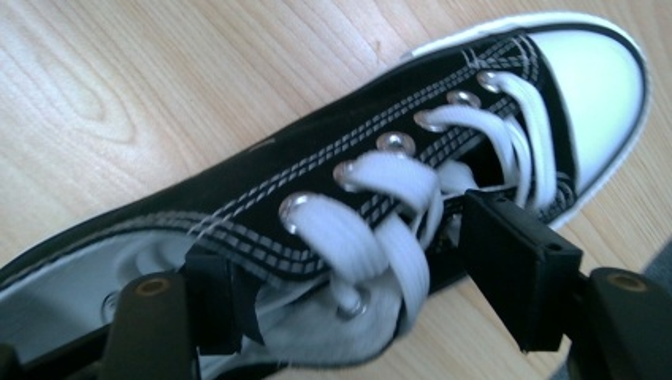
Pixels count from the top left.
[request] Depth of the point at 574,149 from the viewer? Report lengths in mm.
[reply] Approximately 133mm.
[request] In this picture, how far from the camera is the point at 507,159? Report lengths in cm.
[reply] Approximately 10.1cm.
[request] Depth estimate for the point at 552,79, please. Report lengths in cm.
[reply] Approximately 11.6cm.
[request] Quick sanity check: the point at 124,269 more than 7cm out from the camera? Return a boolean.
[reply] True
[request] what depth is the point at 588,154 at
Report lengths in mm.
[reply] Approximately 150mm.
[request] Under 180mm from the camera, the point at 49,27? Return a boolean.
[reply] True
